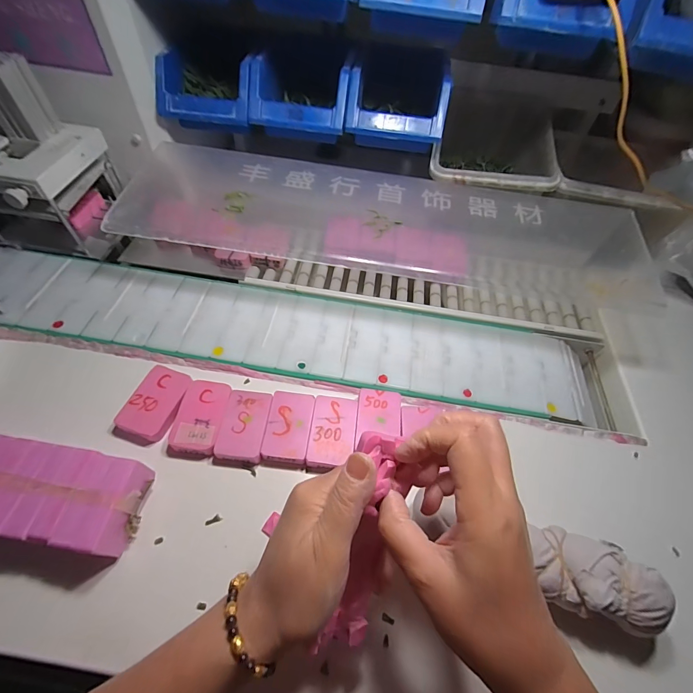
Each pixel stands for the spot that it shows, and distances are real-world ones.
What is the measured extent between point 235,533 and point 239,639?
0.125 metres

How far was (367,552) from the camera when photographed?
0.807 feet

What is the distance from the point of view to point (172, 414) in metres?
0.351

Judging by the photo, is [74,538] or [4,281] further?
[4,281]

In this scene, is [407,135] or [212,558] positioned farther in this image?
[407,135]

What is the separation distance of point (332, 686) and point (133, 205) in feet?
1.632

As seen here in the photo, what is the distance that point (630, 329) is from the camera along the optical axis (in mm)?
481

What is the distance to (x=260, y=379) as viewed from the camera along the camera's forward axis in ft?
1.308

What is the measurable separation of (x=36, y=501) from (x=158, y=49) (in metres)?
0.523

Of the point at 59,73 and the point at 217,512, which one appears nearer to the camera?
the point at 217,512

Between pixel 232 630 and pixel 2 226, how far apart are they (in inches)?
24.04

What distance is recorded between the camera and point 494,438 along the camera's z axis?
8.22 inches

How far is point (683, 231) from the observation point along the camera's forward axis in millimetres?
469

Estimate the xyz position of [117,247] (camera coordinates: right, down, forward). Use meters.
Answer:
(-0.329, -0.142, 0.504)

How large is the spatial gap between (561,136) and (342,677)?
749 millimetres

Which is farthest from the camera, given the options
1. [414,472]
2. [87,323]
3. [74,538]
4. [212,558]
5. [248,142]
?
[248,142]

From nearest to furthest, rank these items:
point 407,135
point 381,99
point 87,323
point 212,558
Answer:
point 212,558, point 87,323, point 407,135, point 381,99

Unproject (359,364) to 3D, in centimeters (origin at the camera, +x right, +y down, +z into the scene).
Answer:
(1.5, 2.1, 40.7)

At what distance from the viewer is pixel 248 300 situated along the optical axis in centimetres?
44.9

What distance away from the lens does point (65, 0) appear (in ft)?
1.236

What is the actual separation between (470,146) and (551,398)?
0.432 meters

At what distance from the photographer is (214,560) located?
0.972 ft

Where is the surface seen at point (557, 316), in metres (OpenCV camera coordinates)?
(0.291, -0.041, 0.486)
